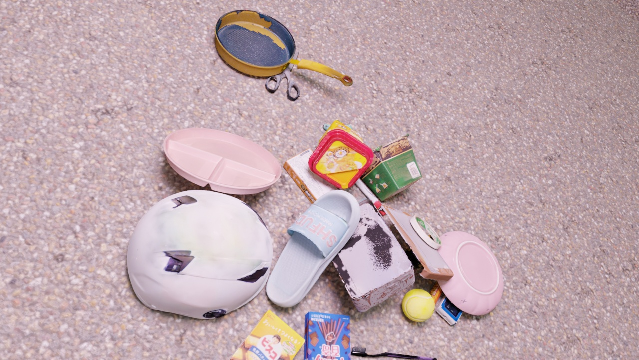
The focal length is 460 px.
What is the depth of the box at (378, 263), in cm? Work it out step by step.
Opposite edges: (360, 202), (408, 287)
Physical span ≈ 19.3 cm
Span in the image = √((408 − 360)² + (287 − 202)²) = 98 px
Distance from the camera = focal length × physical span / span in the image = 460 × 19.3 / 98 = 90.6 cm
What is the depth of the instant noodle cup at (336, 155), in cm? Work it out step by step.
Opposite edges: (356, 133), (325, 180)
Physical span ≈ 12.3 cm
Span in the image = √((356 − 325)² + (180 − 133)²) = 56 px
Distance from the camera = focal length × physical span / span in the image = 460 × 12.3 / 56 = 101.0 cm
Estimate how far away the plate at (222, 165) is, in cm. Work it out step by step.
Opposite edges: (163, 143), (278, 179)
Physical span ≈ 23.5 cm
Span in the image = √((278 − 163)² + (179 − 143)²) = 121 px
Distance from the camera = focal length × physical span / span in the image = 460 × 23.5 / 121 = 89.3 cm
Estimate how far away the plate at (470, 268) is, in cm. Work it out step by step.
Opposite edges: (470, 234), (470, 314)
Physical span ≈ 17.6 cm
Span in the image = 314 − 234 = 80 px
Distance from the camera = focal length × physical span / span in the image = 460 × 17.6 / 80 = 101.2 cm
